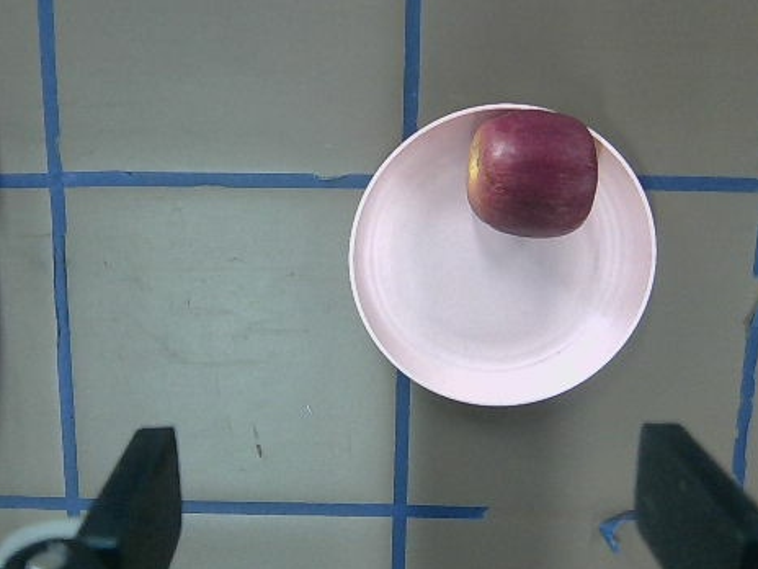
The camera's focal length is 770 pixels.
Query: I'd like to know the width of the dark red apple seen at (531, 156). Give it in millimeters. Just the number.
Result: 72
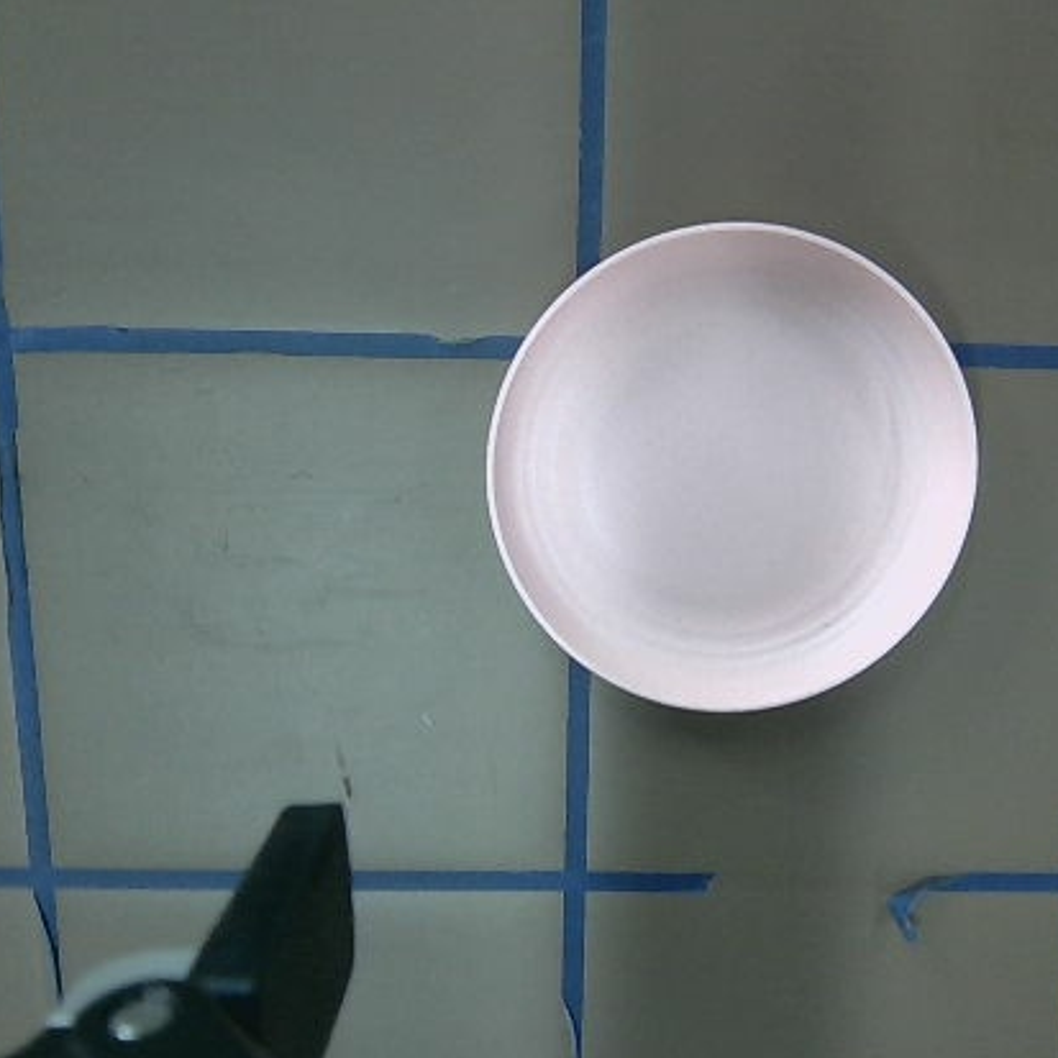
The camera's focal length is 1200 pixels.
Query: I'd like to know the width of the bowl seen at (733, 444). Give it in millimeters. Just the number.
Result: 198
